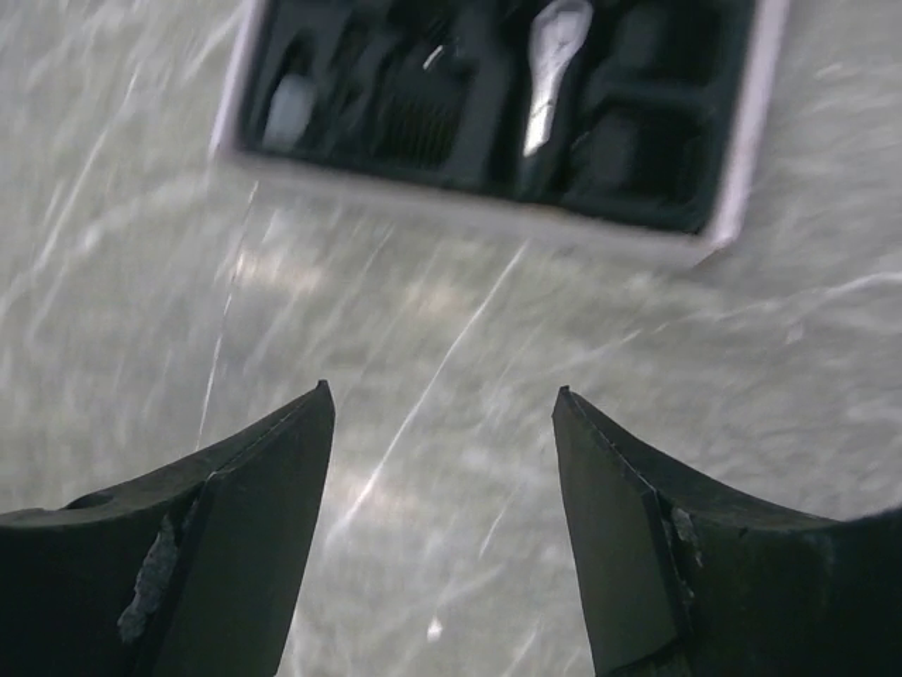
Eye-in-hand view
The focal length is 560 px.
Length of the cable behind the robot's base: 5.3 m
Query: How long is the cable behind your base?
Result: 5.3 m
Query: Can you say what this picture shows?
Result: Two dark gripper fingers reach over a grey marbled surface towards a pale-rimmed box with a dark compartmented insert holding a few small items, including a pale, shiny one with a rounded end.
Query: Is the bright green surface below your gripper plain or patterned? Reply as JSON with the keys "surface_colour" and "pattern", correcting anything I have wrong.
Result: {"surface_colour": "grey, not bright green", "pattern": "marbled with pale veins"}
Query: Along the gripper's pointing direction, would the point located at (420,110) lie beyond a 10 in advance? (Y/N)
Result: N
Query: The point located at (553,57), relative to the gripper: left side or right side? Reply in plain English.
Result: The answer is right.
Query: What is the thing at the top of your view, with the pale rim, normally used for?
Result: It is used for keeping small items sorted in separate compartments.
